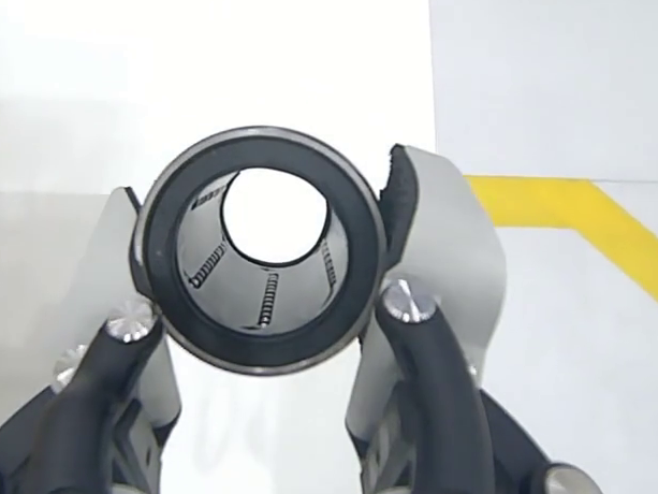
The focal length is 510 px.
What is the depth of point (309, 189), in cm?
34.1
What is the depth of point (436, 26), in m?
1.072
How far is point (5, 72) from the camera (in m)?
0.379
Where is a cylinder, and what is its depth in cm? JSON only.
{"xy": [239, 311], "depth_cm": 10.7}
